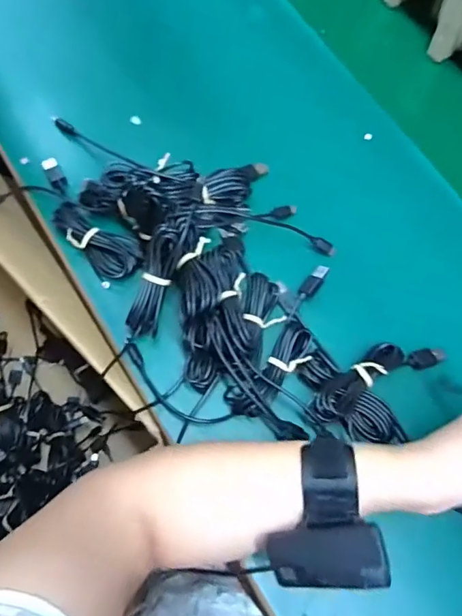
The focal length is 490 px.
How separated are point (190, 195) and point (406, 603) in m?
0.367

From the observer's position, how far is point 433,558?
1.245 feet

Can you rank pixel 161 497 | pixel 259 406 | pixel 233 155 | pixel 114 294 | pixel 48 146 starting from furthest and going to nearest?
pixel 233 155
pixel 48 146
pixel 114 294
pixel 259 406
pixel 161 497

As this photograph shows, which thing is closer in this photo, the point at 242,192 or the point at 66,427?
the point at 242,192

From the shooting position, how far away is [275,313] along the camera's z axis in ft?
1.379

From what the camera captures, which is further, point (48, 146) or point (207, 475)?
point (48, 146)

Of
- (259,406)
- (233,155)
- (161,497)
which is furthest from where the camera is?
(233,155)

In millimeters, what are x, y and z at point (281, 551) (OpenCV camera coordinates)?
(32, 152, 308)

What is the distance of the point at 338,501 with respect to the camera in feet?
1.027

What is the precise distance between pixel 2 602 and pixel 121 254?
0.891 ft

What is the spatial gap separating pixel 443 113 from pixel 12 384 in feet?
2.025

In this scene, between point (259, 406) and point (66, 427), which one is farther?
point (66, 427)

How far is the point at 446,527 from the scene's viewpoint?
386 millimetres

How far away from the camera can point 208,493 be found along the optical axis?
1.089 ft

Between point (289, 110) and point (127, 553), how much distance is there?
46.0 cm

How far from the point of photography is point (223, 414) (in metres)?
0.389

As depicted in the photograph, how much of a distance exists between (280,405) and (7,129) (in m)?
0.367

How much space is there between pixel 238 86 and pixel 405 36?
0.647ft

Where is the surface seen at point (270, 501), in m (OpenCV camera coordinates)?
(0.027, 0.131, 0.336)

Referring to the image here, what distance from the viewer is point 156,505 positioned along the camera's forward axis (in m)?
0.318

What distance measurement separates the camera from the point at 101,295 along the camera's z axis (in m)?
0.423

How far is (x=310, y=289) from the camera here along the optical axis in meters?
0.419

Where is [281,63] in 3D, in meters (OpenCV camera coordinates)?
(0.055, -0.271, 0.546)
